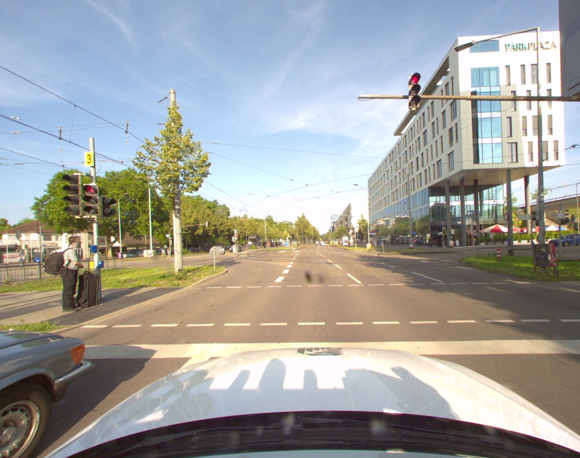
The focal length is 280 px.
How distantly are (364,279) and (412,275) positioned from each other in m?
2.26

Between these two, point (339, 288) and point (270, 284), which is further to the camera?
point (270, 284)

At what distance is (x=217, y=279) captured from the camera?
39.5ft

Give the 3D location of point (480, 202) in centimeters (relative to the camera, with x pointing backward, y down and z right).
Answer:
(-4174, -422, 3037)

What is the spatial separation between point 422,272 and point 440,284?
3247mm

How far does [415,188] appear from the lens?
54.9 m

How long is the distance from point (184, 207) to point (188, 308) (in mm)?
57333

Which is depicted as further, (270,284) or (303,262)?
(303,262)

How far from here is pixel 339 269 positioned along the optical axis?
14.0m

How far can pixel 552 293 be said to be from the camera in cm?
685

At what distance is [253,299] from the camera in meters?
7.44

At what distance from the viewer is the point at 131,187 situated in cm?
5157

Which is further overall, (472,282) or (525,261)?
(525,261)

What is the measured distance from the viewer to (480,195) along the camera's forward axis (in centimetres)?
4177

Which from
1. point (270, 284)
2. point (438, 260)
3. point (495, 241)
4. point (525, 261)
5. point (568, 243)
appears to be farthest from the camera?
point (495, 241)

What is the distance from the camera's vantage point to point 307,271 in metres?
14.2

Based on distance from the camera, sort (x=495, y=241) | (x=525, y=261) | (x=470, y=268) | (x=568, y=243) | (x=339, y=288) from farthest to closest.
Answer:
(x=495, y=241)
(x=568, y=243)
(x=525, y=261)
(x=470, y=268)
(x=339, y=288)

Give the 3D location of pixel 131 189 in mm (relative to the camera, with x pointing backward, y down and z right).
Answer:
(-51113, -6533, -27054)

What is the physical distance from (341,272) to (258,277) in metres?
3.87

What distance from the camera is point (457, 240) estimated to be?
49.1 metres

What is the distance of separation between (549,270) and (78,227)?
2507 inches

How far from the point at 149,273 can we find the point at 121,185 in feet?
139

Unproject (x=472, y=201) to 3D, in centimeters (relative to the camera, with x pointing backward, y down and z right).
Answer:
(-4695, -496, 3267)
